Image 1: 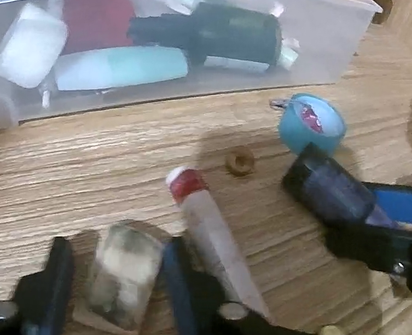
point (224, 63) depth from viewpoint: 18.6cm
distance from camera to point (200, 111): 19.2cm
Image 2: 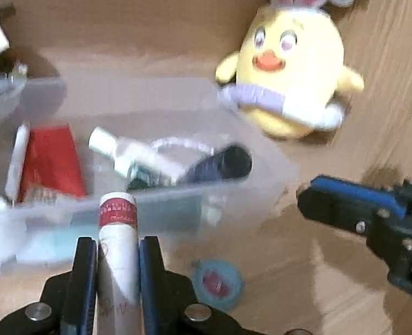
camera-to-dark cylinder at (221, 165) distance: 23.2cm
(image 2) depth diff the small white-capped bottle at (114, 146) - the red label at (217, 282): 7.9cm
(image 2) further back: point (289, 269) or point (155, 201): Point (289, 269)
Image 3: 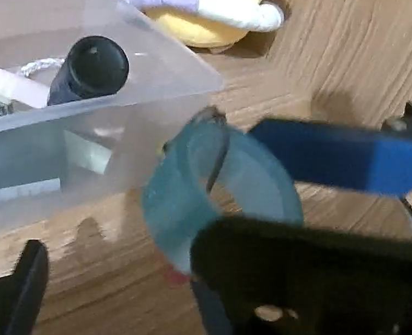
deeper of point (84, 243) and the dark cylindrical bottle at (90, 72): Point (84, 243)
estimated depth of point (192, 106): 16.4cm
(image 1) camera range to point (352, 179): 14.9cm
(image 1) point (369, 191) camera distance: 14.7cm
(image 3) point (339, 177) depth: 9.5cm
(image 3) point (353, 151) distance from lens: 9.0cm
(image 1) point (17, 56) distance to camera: 12.1cm
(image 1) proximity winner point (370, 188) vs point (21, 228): Point (21, 228)
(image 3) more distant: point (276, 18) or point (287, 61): Point (287, 61)
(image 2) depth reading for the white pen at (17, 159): 24.1cm
